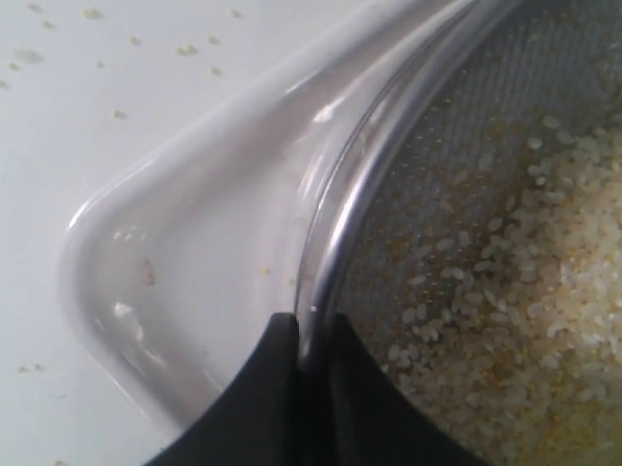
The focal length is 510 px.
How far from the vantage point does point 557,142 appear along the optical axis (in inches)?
5.18

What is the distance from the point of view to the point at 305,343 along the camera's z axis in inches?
4.06

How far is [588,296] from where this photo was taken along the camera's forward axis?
0.140 metres

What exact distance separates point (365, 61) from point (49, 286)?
0.322 ft

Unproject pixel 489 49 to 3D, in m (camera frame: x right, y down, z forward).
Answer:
(0.042, -0.043, 0.122)

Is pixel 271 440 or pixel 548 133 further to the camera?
pixel 548 133

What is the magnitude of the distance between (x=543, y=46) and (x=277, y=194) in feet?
0.242

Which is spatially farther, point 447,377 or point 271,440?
point 447,377

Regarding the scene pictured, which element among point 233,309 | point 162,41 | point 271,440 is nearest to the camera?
point 271,440

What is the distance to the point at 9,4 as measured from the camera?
11.3cm

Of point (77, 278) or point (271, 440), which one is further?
point (77, 278)

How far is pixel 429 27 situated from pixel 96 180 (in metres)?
0.091

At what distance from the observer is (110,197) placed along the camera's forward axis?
12.6 cm

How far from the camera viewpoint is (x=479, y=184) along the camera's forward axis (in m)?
0.131

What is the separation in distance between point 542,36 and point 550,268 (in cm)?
5.9

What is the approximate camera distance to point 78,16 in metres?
0.116

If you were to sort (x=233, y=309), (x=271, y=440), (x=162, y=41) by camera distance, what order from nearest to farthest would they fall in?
(x=271, y=440), (x=162, y=41), (x=233, y=309)

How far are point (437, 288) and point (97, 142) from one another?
0.093 meters

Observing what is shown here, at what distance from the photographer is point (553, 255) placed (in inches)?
5.42

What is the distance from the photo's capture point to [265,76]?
125 mm

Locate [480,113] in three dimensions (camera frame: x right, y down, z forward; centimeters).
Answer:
(4.1, -2.9, 12.6)

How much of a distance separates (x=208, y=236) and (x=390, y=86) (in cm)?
6.1

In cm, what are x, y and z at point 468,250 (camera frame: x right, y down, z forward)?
(4.1, 0.4, 13.5)
